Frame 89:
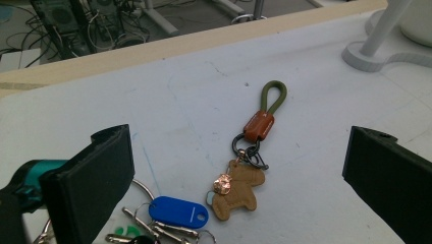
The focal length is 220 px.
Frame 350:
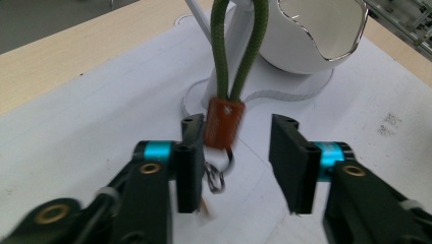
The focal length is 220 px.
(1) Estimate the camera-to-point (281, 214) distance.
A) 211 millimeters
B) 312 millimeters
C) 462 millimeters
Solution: A
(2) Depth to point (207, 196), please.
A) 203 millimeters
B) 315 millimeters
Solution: A
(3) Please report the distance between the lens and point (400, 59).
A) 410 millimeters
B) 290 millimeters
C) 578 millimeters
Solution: A
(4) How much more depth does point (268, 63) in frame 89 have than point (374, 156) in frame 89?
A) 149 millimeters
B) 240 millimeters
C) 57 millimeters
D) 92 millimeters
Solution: B
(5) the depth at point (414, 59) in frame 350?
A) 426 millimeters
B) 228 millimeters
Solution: A
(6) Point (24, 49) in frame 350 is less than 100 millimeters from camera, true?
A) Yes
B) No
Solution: B
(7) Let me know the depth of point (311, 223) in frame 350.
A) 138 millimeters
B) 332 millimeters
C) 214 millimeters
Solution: C
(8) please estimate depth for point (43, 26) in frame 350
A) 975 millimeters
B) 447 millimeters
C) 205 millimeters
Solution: A
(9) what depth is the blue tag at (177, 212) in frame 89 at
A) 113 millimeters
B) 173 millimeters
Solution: B
